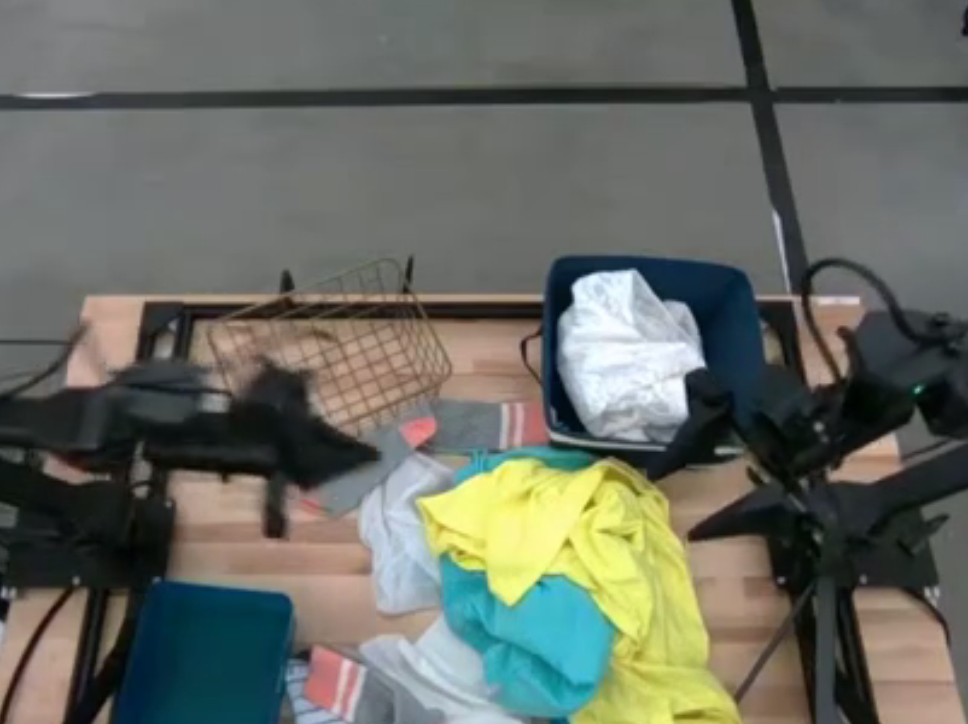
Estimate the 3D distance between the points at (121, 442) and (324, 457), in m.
0.17
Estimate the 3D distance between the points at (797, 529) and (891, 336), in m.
0.15
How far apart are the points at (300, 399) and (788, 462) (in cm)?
44.4
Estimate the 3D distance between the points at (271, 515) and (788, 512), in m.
0.40
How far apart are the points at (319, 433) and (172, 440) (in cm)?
13.0
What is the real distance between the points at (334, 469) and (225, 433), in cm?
10.3
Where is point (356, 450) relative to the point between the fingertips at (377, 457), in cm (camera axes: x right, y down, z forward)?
-1.9, -0.7, -1.0
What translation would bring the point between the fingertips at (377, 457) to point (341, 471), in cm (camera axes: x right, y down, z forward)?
-3.3, 1.3, -0.7
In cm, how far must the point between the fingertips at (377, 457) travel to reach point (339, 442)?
3.8
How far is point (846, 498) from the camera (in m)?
0.88
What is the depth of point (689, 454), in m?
0.64
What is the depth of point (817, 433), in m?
0.54
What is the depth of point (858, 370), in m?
0.56
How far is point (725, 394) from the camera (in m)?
0.63
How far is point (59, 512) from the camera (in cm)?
87.1
